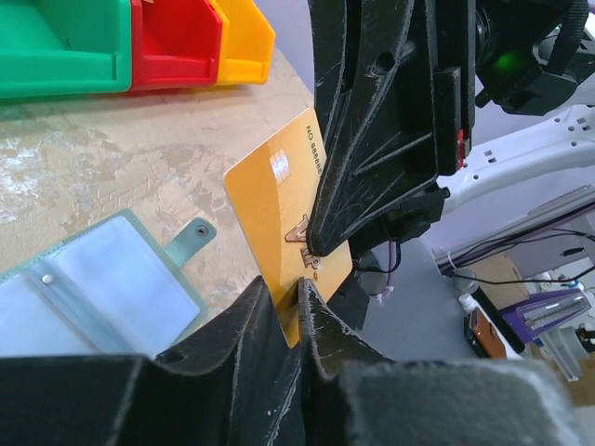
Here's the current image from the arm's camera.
how far left-right is the tan-orange credit card relative to the hand
Answer in inches. 0.1 inches to the left
By how much should the gripper move forward to bring its tips level with the tan-orange credit card in inches? 0.5 inches
